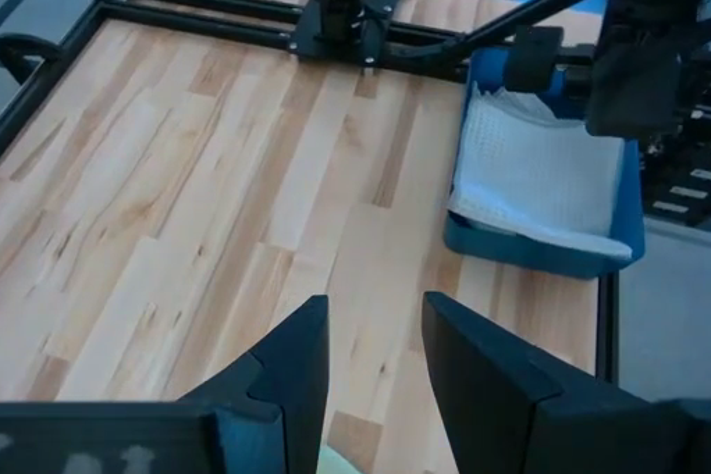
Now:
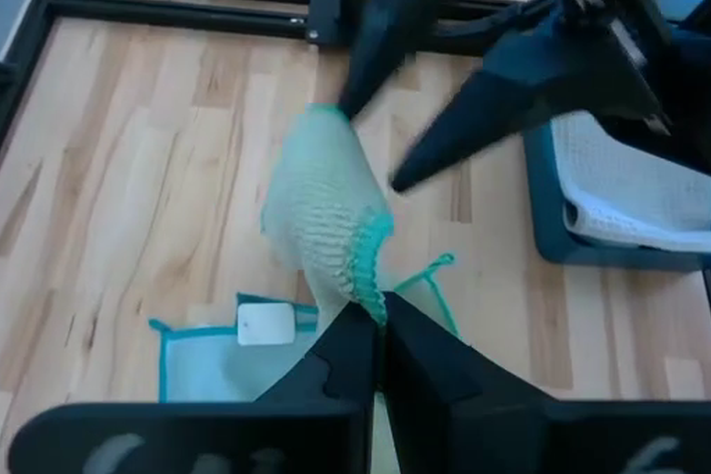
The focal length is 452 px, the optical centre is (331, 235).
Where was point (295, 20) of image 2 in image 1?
[284, 34]
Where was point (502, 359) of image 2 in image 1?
[386, 323]
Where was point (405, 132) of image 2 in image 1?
[354, 131]
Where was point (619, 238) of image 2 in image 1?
[491, 222]
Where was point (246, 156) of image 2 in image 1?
[218, 133]
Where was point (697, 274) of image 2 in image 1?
[593, 282]
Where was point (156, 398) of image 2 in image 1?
[95, 301]
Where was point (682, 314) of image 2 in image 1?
[568, 315]
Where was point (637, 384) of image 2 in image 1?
hidden
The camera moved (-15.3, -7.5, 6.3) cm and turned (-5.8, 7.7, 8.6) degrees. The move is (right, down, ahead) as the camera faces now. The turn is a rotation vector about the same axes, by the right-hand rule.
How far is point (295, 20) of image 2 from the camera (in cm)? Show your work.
Same point in image 1: (284, 34)
Lens distortion: small
With the camera's turn undone = (284, 34) rotated by (5.8, -7.7, -8.6) degrees = (181, -15)
Shift in x = 181 − 295 = -114 px
Pixels from centre = 181 − 331 = -150 px
Depth = (focal length × move right − pixels from centre × move ahead) ÷ shift = (452 × (-15.3) − (-150) × 6.3) ÷ (-114) = (-6915.6 − (-945)) ÷ (-114) = -5970.6 ÷ (-114) = 52.4 cm
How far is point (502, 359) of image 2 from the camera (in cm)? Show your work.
Same point in image 1: (386, 323)
Lens distortion: small
With the camera's turn undone = (386, 323) rotated by (5.8, -7.7, -8.6) degrees = (334, 271)
Shift in x = 334 − 502 = -168 px
Pixels from centre = 334 − 331 = 3 px
Depth = (focal length × move right − pixels from centre × move ahead) ÷ shift = (452 × (-15.3) − 3 × 6.3) ÷ (-168) = (-6915.6 − 18.9) ÷ (-168) = -6934.5 ÷ (-168) = 41.3 cm
